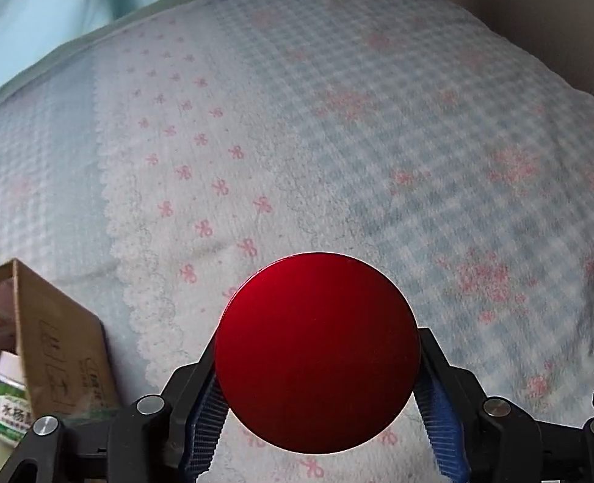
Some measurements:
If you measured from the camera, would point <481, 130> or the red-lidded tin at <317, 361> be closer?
Closer: the red-lidded tin at <317, 361>
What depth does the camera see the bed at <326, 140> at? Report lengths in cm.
Looks like 30.3 centimeters.
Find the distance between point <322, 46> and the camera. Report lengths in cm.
Close to 37.5 centimeters.
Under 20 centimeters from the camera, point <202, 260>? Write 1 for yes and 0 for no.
0
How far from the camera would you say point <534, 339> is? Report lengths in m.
Estimated at 0.202 meters.
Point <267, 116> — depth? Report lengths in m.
It's about 0.326 meters away.
